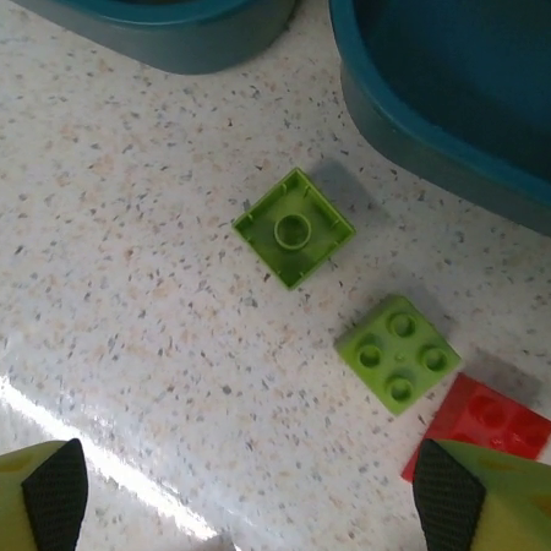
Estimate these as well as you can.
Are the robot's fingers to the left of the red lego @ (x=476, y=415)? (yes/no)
Yes
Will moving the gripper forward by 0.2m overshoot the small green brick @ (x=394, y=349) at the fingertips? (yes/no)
Yes
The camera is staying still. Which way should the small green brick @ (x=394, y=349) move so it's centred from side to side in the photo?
Left
